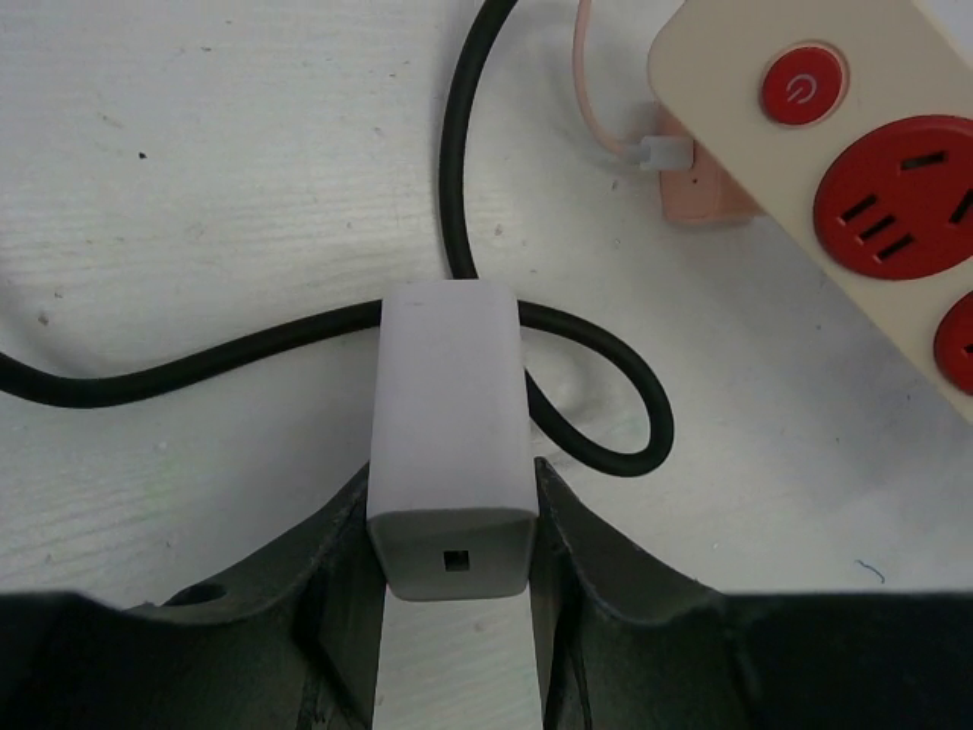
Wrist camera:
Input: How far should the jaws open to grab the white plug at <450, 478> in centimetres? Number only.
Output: 2.9
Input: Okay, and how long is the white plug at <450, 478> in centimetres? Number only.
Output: 6.9
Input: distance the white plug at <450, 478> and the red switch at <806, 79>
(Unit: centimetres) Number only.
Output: 11.1
